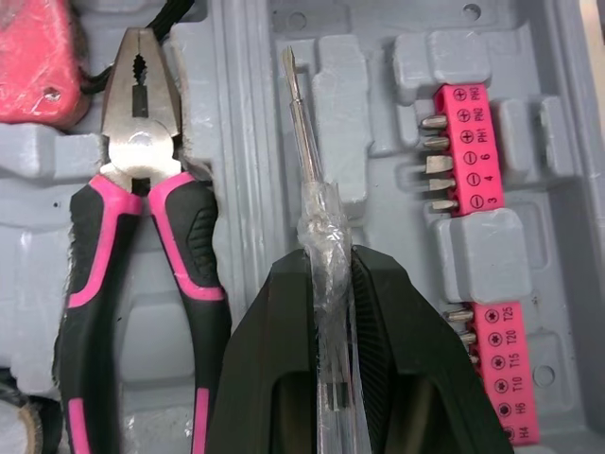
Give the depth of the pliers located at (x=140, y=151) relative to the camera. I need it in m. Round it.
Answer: Around 0.13m.
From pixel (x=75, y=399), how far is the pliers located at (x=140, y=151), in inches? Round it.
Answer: Close to 3in.
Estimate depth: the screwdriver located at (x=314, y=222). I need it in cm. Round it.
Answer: Around 10cm.
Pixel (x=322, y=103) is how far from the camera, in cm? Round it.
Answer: I'd estimate 13cm.
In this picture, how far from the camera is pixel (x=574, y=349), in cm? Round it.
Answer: Somewhere near 14cm.
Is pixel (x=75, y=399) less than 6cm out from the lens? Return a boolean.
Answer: False
